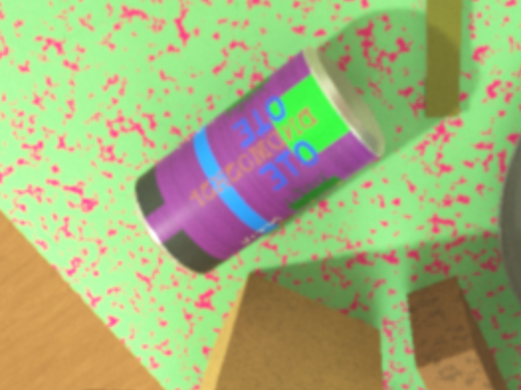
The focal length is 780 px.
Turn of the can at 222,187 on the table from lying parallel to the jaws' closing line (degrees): 41 degrees
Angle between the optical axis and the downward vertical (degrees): 21 degrees
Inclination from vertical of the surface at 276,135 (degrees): 70 degrees
